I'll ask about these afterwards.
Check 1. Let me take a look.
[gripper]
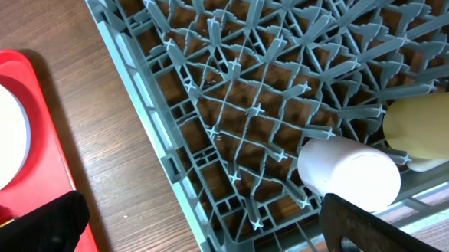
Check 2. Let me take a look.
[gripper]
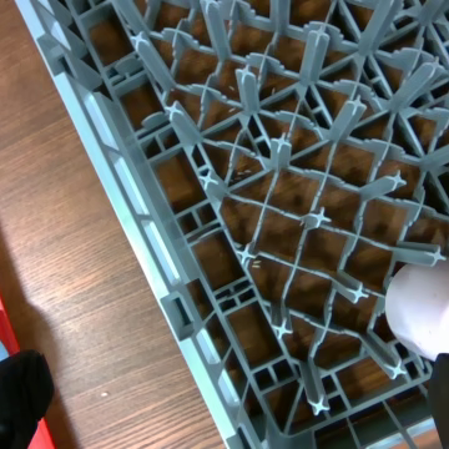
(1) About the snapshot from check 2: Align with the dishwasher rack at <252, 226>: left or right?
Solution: I'd say right.
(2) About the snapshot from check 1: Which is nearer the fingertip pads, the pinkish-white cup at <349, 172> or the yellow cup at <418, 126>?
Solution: Looks like the pinkish-white cup.
